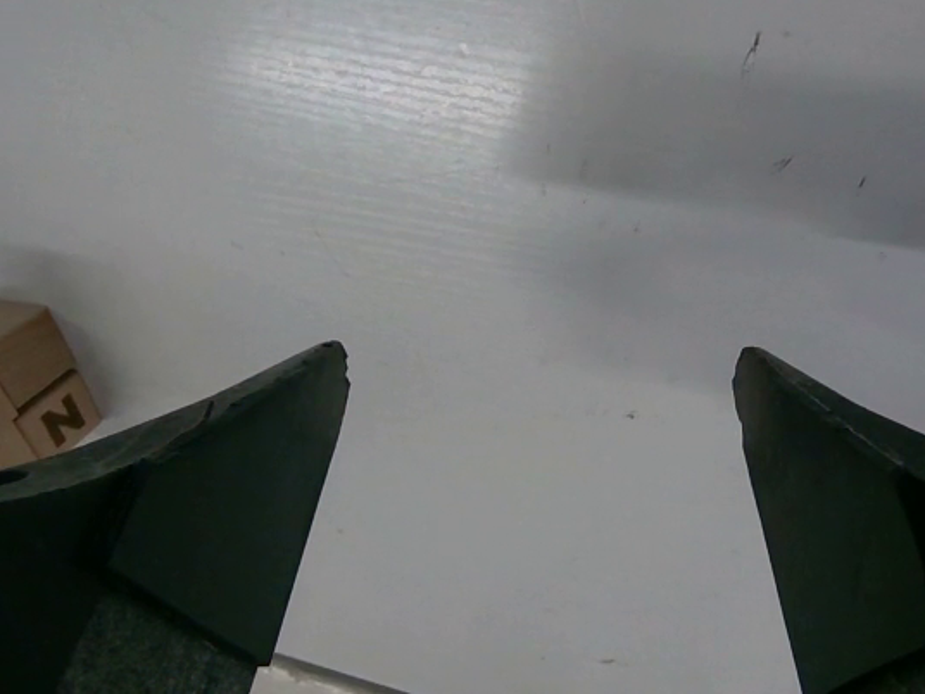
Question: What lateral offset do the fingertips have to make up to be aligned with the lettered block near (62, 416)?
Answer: Left: 0.206 metres

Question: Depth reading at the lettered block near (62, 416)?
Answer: ~0.282 metres

